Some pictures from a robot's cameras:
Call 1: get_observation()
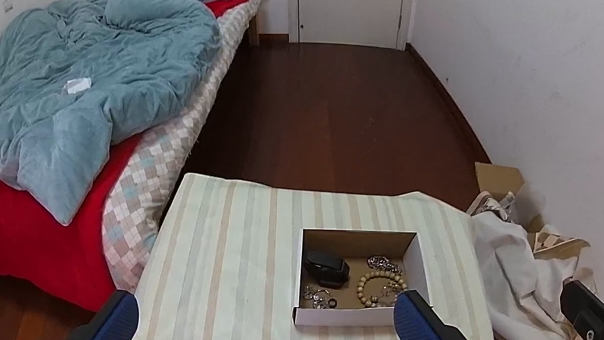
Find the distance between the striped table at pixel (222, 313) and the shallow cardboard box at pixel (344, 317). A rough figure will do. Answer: about 18 centimeters
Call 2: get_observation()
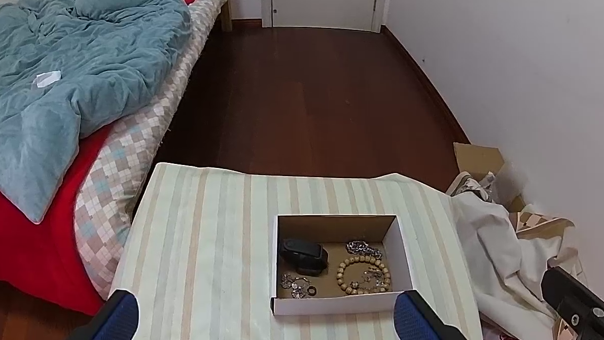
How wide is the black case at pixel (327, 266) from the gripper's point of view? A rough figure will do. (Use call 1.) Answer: about 7 centimeters
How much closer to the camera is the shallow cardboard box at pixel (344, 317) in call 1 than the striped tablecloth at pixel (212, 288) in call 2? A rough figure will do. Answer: 6 centimeters
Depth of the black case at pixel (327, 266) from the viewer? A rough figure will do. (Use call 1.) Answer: about 42 centimeters
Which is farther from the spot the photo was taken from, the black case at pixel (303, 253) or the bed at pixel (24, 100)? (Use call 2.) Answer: the bed
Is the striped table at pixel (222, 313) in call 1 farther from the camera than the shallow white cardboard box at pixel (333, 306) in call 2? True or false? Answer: true
